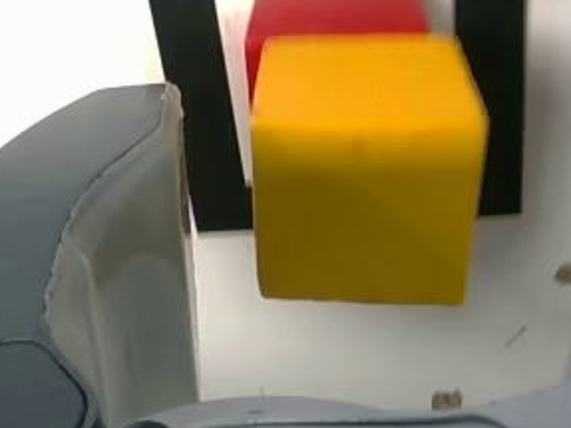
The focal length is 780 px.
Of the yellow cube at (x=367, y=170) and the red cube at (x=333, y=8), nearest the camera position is the yellow cube.
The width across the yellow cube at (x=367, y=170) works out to 4.1 cm.
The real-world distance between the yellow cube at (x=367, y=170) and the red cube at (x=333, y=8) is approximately 5.8 cm.
